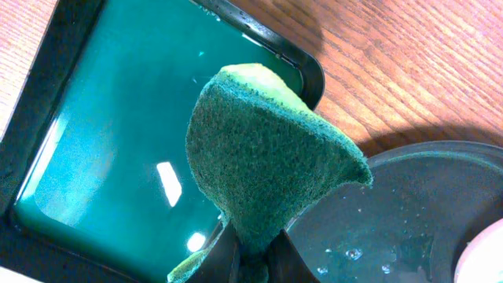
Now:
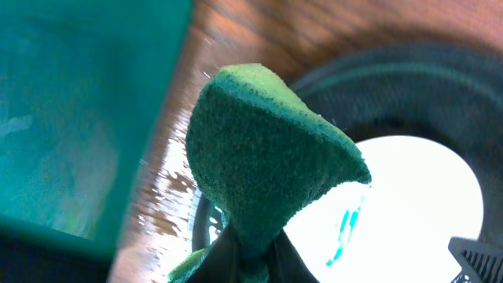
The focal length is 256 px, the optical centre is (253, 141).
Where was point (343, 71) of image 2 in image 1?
[409, 152]
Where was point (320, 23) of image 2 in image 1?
[397, 112]
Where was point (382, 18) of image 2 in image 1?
[446, 114]
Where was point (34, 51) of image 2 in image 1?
[159, 98]
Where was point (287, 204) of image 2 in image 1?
on the gripper
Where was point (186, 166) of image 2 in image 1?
hidden
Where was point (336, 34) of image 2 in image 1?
[410, 123]
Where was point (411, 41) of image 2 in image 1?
[465, 135]
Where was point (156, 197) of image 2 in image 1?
hidden
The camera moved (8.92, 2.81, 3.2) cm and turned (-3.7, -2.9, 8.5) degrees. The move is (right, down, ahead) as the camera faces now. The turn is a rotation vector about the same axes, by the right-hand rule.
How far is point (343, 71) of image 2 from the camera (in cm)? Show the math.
Same point in image 1: (409, 152)
Lens distortion: small
With the camera's turn undone = (409, 152) rotated by (3.7, 2.9, -8.5) degrees = (426, 111)
Disparity in x = 426 - 343 = 83 px
Pixels from centre = 426 - 253 = 173 px
Depth = (focal length · move right - pixels from centre · move ahead) / disparity = (256 · 8.92 - 173 · 3.2) / 83 = (2283.52 - 553.6) / 83 = 1729.92 / 83 = 20.8 cm
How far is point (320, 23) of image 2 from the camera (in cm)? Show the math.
Same point in image 1: (397, 112)
Lens distortion: small
With the camera's turn undone = (397, 112) rotated by (3.7, 2.9, -8.5) degrees = (409, 71)
Disparity in x = 409 - 320 = 89 px
Pixels from centre = 409 - 253 = 156 px
Depth = (focal length · move right - pixels from centre · move ahead) / disparity = (256 · 8.92 - 156 · 3.2) / 89 = (2283.52 - 499.2) / 89 = 1784.32 / 89 = 20.0 cm
